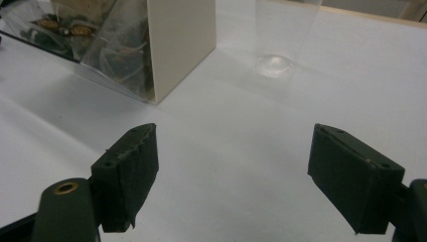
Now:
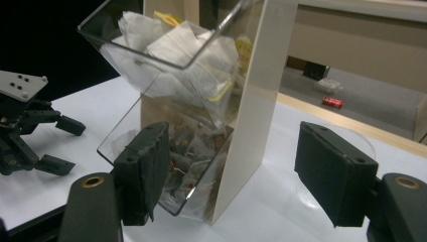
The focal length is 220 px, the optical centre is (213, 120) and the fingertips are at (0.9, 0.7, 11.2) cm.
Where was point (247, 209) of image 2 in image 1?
[199, 88]
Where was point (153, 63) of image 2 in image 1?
out of view
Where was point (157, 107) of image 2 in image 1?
out of view
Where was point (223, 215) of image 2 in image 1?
[169, 95]
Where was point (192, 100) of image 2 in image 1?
out of view
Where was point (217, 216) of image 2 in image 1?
[160, 95]
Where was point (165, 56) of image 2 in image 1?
out of view
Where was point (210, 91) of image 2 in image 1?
out of view
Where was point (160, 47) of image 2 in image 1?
out of view
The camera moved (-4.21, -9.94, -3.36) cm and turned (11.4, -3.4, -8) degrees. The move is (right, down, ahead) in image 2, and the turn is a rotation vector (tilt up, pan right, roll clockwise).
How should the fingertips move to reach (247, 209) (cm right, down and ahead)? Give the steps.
Match in image 1: (199, 88)
Lens distortion: small
Corrected for the turn = (199, 88) rotated by (-11.4, 3.4, 8) degrees = (214, 131)
Disparity in y = 131 - 209 = -78 px
Pixels from centre = 131 - 120 = 11 px
Depth = (focal length * move down - pixels from centre * move ahead) / disparity = (220 * (-9.94) - 11 * (-3.36)) / (-78) = (-2186.8 - (-36.96)) / (-78) = -2149.84 / (-78) = 27.6 cm
Right of the camera = (x - centre x) * depth / focal length = (247 - 213) * 27.6 / 220 = 4.3 cm
Down from the camera = (y - centre y) * depth / focal length = (209 - 120) * 27.6 / 220 = 11.2 cm
From the fingertips = (right, down, depth) - fingertips = (4.3, 11.2, 27.6) - (0.9, 0.7, 11.2) = (3.4, 10.5, 16.4) cm
Between the fingers? no
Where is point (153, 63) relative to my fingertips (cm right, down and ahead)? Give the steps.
Match in image 1: out of view, so can't triangulate
Depth by eye ≈ 13.8 cm
Right of the camera = (x - centre x) * depth / focal length = (153 - 213) * 13.8 / 220 = -3.8 cm
Down from the camera = (y - centre y) * depth / focal length = (63 - 120) * 13.8 / 220 = -3.6 cm
From the fingertips = (right, down, depth) - fingertips = (-3.8, -3.6, 13.8) - (0.9, 0.7, 11.2) = (-4.7, -4.3, 2.6) cm
Between the fingers? no
